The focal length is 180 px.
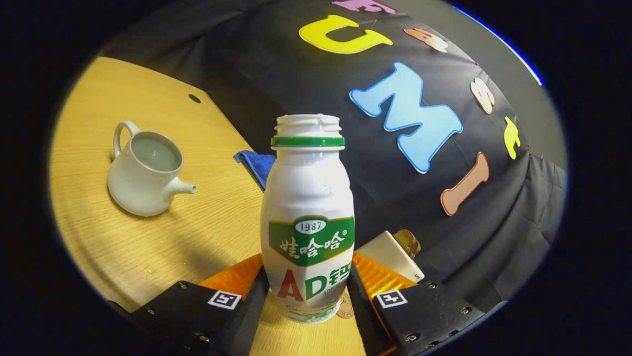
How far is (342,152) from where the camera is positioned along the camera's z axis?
502 mm

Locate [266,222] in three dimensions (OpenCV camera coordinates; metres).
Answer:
(-0.025, 0.026, 0.083)

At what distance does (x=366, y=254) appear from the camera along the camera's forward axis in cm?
44.1

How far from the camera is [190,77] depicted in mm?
447

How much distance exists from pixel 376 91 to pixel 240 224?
547 mm

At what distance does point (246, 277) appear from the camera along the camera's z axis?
0.285 feet

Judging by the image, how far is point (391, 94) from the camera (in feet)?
1.497

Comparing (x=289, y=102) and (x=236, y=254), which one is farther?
(x=289, y=102)

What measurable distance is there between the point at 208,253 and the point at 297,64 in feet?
2.069

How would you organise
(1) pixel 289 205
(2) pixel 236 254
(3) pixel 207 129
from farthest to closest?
(3) pixel 207 129, (2) pixel 236 254, (1) pixel 289 205

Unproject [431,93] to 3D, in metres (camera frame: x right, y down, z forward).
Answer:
(0.419, -0.341, 0.448)

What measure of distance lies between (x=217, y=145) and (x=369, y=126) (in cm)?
44.0

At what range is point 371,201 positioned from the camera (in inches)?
20.38

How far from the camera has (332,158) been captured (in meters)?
0.085

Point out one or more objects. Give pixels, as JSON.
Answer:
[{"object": "teapot", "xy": [146, 173]}, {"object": "coaster", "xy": [344, 309]}, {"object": "uncapped water bottle", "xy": [308, 218]}]

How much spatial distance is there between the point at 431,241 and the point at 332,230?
26.81 inches

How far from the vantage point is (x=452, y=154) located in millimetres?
469
